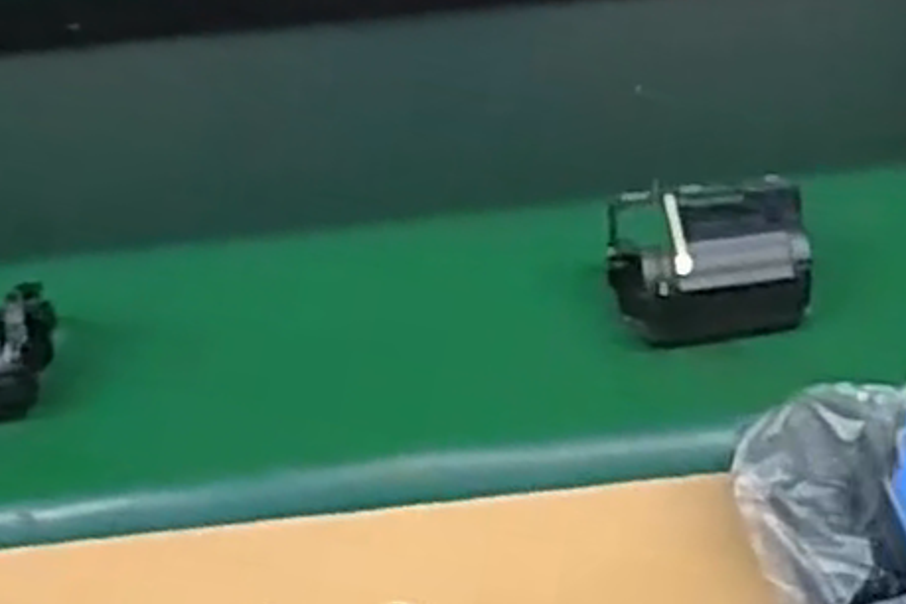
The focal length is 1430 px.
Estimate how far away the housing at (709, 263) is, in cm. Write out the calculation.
Opposite edges: (605, 263), (812, 263)
Real size ≈ 7.6 cm
Size in pixels = 812 - 605 = 207 px
Distance = focal length * real size / size in pixels = 1430 * 7.6 / 207 = 52.5 cm
